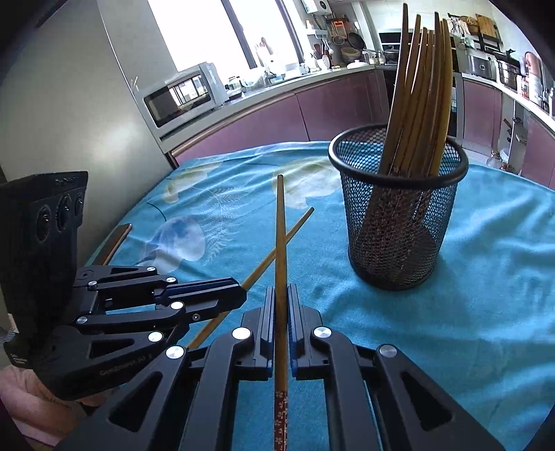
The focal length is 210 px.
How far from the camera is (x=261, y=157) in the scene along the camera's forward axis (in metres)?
0.380

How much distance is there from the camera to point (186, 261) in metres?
0.246

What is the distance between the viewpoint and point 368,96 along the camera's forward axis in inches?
61.05

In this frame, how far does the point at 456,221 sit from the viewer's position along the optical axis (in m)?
0.161

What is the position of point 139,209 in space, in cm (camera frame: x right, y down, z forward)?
(-34.8, -7.8, 44.7)

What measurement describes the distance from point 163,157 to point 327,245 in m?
0.591

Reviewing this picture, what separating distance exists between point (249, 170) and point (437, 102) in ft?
1.052

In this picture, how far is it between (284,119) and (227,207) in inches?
34.45

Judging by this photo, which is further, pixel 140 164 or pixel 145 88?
pixel 145 88

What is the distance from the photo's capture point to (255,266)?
20.8cm

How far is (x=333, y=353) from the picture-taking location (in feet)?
0.220

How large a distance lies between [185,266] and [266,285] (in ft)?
0.378

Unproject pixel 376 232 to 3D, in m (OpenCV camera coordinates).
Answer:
(0.059, -0.005, 0.120)

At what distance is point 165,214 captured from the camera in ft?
1.192

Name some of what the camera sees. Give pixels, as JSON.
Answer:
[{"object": "black wire-mesh metal holder", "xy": [399, 222]}]

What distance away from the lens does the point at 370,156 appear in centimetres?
14.4

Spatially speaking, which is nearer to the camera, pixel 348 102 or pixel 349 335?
pixel 349 335

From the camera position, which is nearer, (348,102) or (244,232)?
(244,232)
